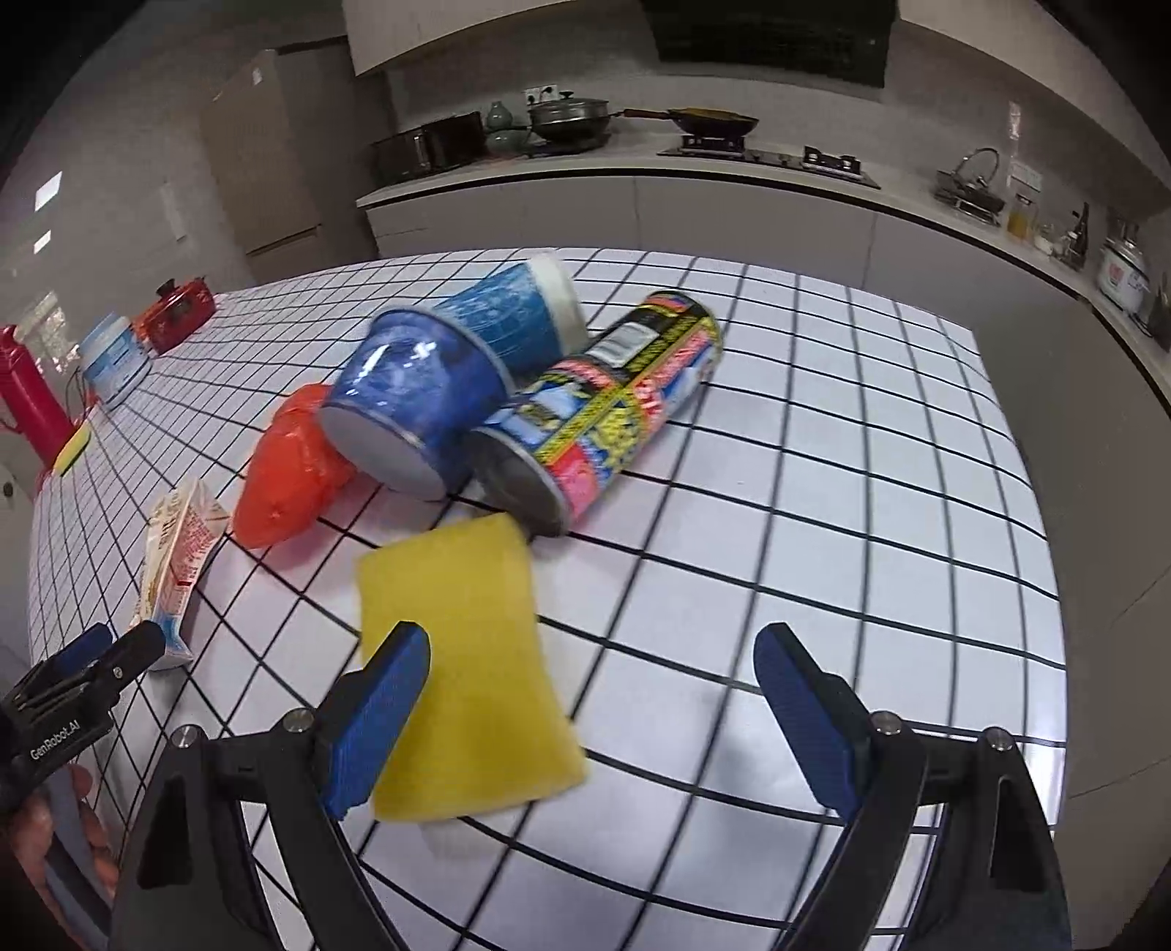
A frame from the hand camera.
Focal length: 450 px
Q: would the printed can at 547,453 be more than 3 centimeters across
Reply YES or NO.
A: YES
Q: The yellow sponge at 485,741 is how far from the camera? No need to be exact.
A: approximately 11 centimeters
